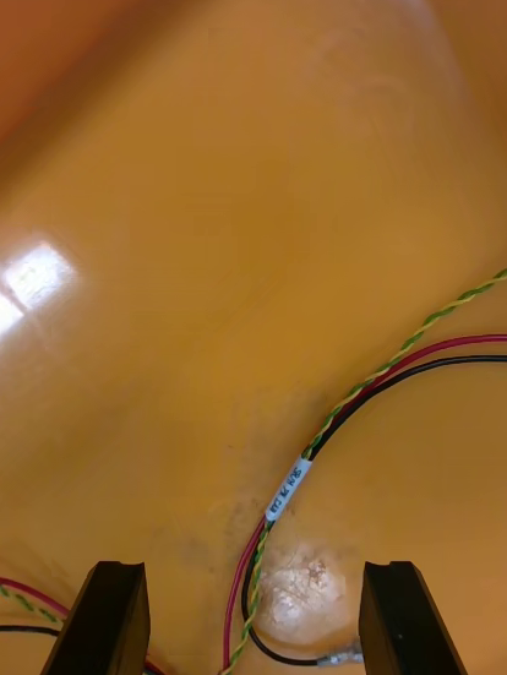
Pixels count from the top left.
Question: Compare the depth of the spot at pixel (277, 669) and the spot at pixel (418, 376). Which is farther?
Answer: spot at pixel (277, 669)

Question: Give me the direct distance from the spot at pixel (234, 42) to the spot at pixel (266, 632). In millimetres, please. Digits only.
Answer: 180

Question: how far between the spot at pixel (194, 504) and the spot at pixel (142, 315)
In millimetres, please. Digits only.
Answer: 62

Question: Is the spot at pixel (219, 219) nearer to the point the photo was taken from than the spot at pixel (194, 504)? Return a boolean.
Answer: True

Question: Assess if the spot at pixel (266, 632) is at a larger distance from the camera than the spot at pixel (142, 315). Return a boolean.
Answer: True

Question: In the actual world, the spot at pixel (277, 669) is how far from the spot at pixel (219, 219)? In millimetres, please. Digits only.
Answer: 155

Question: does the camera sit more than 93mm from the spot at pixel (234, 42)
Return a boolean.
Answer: True

